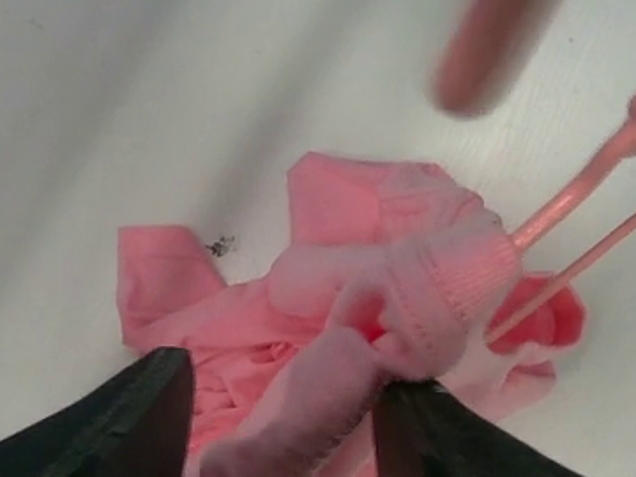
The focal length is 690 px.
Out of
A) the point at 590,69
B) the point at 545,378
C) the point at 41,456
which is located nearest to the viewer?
the point at 41,456

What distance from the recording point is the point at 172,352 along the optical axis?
0.137 meters

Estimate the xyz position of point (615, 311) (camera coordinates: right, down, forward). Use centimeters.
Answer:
(18.8, 4.7, 43.5)

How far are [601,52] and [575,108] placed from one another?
42mm

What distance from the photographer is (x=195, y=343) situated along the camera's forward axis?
0.442 metres

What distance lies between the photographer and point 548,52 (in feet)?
1.547

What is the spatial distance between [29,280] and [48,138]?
4.17 inches

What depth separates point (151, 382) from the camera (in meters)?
0.117

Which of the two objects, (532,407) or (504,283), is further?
(532,407)

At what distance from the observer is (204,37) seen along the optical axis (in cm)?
51.0

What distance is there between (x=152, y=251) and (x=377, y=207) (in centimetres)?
16.0

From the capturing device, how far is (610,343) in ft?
1.415

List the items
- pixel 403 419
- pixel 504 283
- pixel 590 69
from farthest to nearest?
pixel 590 69 > pixel 504 283 > pixel 403 419

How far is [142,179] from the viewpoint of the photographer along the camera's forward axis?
497 millimetres

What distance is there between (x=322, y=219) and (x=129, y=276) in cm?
14.2

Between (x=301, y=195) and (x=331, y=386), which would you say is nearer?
(x=331, y=386)

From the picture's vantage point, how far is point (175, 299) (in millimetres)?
469

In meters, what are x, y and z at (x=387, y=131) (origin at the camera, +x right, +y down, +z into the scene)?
(0.047, -0.072, 0.477)

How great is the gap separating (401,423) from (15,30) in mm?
527

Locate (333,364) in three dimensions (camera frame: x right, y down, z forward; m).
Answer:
(0.003, 0.025, 0.136)

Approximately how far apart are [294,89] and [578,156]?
197mm

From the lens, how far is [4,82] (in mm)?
528
